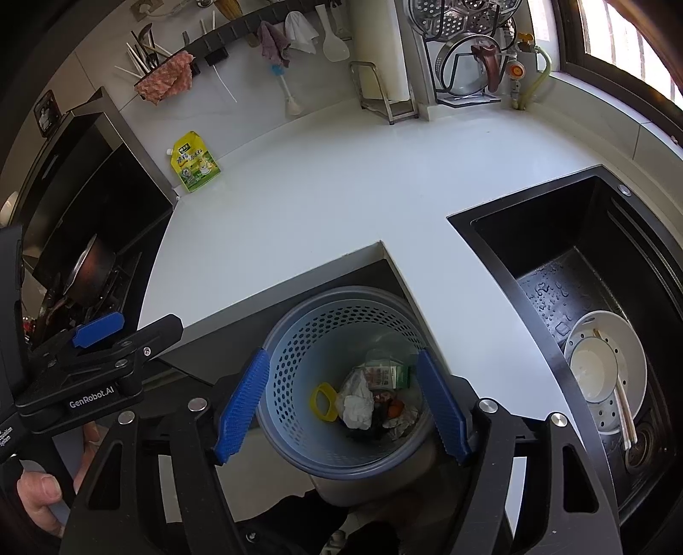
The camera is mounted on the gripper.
**Compared to point [306, 417], how much farther from the lens is point [188, 387]? Roughly is fine.**
13 cm

**How far from point [147, 187] is point [188, 387]? Roughly is fine.**
60 cm

**How far from the camera would you say point [481, 486] is? Roughly is fine.**
4 cm

**How much distance separates the camera from point [521, 130]? Roughly is fine.**
41 cm

**Where along the depth axis is point [556, 299], counting from the camera? Roughly is fine.**
40 cm

**Depth to point [232, 141], please. Roughly is fine.**
66 cm

**how far away is point [147, 187] from the camera in this shot
Roughly is fine.**
59 cm

